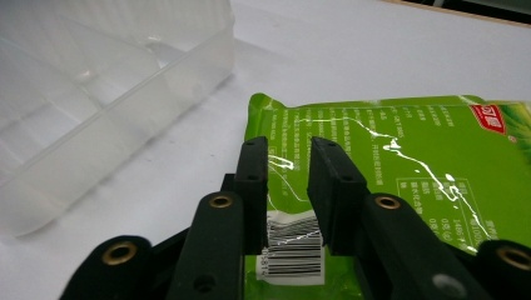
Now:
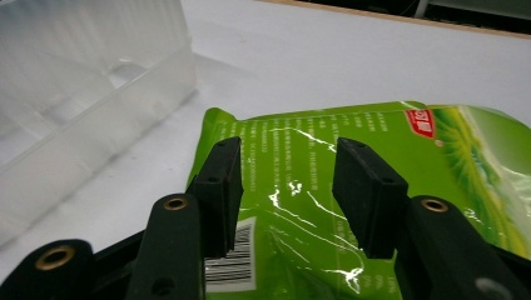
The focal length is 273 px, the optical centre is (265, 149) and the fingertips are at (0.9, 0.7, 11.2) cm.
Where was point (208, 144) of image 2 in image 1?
[255, 131]
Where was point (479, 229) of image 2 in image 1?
out of view
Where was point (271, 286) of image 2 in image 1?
[342, 281]
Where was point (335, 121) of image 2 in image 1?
[396, 113]
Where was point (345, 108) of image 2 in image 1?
[402, 99]
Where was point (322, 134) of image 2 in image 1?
[384, 126]
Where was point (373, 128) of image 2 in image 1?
[438, 122]
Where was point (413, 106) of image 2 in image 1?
[473, 101]
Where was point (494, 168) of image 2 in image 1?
out of view
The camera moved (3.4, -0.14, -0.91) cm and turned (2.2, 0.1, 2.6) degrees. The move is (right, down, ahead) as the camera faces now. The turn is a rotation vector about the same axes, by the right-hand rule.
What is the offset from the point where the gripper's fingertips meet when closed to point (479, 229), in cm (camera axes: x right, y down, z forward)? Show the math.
In image 1: out of view, so can't triangulate
Depth: about 13.3 cm
Right of the camera: about 10.6 cm
Down from the camera: about 3.9 cm
Offset = (right, down, depth) - fingertips = (10.6, 3.9, 13.3) - (0.9, 0.7, 11.2) = (9.7, 3.2, 2.1) cm
Between the fingers? no
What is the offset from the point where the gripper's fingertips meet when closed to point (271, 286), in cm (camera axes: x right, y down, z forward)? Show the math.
In image 1: (342, 281)
Lens distortion: small
Corrected for the turn = (342, 281) rotated by (-2.2, -0.1, -2.6) degrees = (349, 290)
Disparity in x = 349 - 271 = 78 px
Pixels from centre = 349 - 265 = 84 px
Depth = (focal length * move right - pixels from centre * move ahead) / disparity = (273 * 3.4 - 84 * (-0.91)) / 78 = (928.2 - (-76.44)) / 78 = 1004.64 / 78 = 12.9 cm
Right of the camera = (x - centre x) * depth / focal length = (271 - 265) * 12.9 / 273 = 0.3 cm
Down from the camera = (y - centre y) * depth / focal length = (286 - 149) * 12.9 / 273 = 6.5 cm
Offset = (right, down, depth) - fingertips = (0.3, 6.5, 12.9) - (0.9, 0.7, 11.2) = (-0.6, 5.8, 1.7) cm
Between the fingers? no
